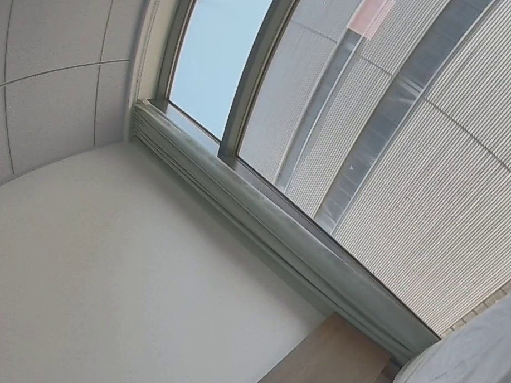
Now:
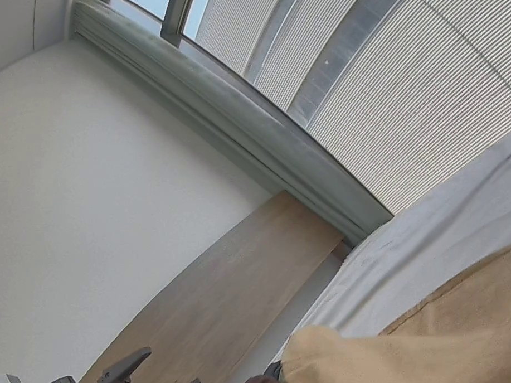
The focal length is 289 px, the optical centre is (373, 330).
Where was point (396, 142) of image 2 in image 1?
[440, 273]
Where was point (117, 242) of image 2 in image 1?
[182, 358]
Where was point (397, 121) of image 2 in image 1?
[441, 254]
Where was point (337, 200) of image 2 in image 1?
[387, 325]
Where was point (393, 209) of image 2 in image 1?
[438, 331]
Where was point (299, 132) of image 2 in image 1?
[351, 261]
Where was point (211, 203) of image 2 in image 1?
[269, 324]
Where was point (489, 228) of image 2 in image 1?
out of view
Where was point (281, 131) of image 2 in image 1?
[335, 262]
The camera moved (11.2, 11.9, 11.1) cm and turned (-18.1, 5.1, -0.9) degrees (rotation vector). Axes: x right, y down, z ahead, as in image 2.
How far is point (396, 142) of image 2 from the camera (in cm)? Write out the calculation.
Same point in image 1: (440, 273)
Lens distortion: too large to triangulate
Depth ≈ 106.7 cm
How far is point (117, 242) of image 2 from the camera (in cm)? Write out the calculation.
Same point in image 1: (182, 358)
Lens distortion: too large to triangulate
Depth ≈ 86.8 cm
